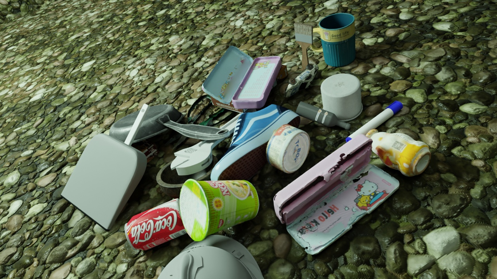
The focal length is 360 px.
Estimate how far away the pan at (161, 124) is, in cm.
80.7
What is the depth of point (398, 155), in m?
0.588
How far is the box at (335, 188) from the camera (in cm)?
57.4
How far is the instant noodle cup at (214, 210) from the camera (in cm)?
59.3
